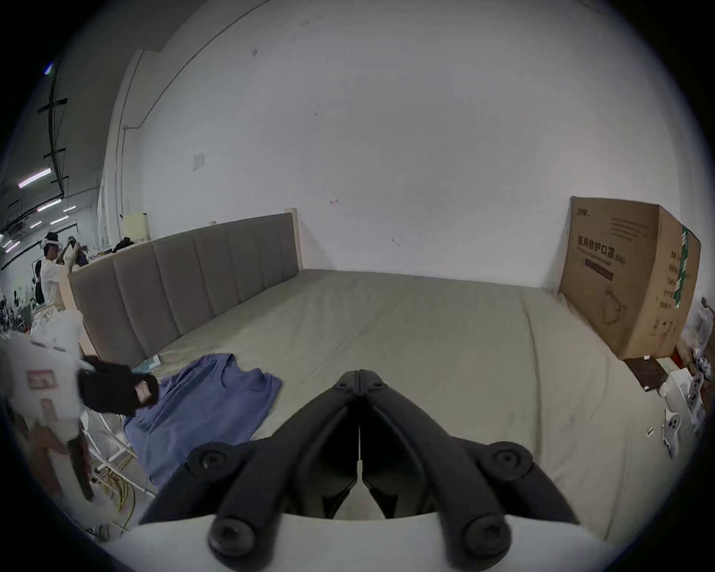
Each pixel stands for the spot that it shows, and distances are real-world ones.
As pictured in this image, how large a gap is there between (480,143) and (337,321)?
0.99 metres

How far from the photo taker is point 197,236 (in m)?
0.62

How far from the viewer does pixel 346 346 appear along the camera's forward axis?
21.41 inches

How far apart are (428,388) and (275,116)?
156.6cm

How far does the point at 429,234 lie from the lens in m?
0.97

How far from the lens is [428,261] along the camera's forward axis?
40.21 inches

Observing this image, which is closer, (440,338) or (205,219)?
(440,338)

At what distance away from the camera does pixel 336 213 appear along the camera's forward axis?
1.10 m

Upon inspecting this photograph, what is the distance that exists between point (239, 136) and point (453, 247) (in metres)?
1.60

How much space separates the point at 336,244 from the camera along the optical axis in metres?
1.17

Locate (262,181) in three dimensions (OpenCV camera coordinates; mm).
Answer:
(-625, -688, 1192)

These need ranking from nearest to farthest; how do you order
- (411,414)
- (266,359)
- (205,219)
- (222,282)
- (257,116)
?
1. (411,414)
2. (266,359)
3. (222,282)
4. (257,116)
5. (205,219)

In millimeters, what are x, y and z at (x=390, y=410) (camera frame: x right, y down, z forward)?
(13, 48, 73)

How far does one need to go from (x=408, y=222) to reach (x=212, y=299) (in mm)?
942

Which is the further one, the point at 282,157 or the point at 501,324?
the point at 282,157

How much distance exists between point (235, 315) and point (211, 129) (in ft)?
5.55

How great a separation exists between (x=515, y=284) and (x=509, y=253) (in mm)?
166

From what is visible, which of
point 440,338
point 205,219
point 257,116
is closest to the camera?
point 440,338

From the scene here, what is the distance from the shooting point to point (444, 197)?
0.88 metres

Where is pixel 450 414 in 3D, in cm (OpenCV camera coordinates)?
(17.2, 23.6, 32.2)

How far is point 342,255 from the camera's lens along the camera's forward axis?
3.882 ft

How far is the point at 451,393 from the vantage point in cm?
36.8

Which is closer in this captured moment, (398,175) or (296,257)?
(398,175)
